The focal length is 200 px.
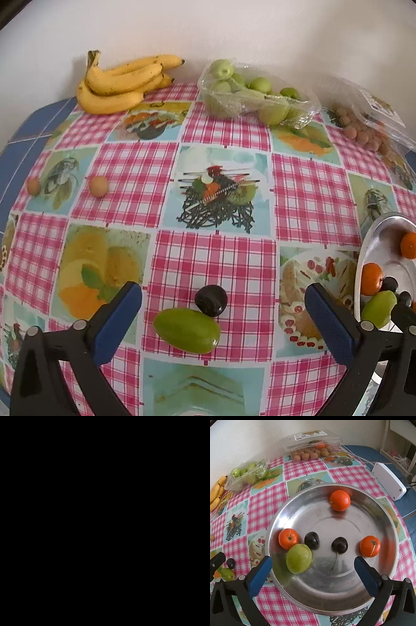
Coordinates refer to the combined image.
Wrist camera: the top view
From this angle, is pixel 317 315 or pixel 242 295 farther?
pixel 242 295

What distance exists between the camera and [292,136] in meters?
0.274

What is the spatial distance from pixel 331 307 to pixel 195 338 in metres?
0.102

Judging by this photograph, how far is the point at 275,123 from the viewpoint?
0.275 metres

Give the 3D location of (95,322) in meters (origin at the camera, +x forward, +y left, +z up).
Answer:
(0.064, 0.049, -0.047)

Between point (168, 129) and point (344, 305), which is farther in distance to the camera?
point (168, 129)

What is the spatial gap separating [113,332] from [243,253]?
14.4 centimetres

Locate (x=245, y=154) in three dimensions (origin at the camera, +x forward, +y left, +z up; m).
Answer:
(0.249, -0.048, 0.071)

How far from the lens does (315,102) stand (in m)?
0.244

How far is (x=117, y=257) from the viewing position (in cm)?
18.5

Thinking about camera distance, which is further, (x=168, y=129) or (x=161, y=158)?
(x=168, y=129)

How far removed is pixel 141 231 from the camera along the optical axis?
0.199m

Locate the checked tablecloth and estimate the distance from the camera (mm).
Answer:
[211, 256], 187 mm

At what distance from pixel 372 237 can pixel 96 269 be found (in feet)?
1.053

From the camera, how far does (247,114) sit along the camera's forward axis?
0.866 ft

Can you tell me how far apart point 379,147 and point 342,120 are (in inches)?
3.86

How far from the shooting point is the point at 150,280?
0.573ft

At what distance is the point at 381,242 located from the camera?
0.613 feet
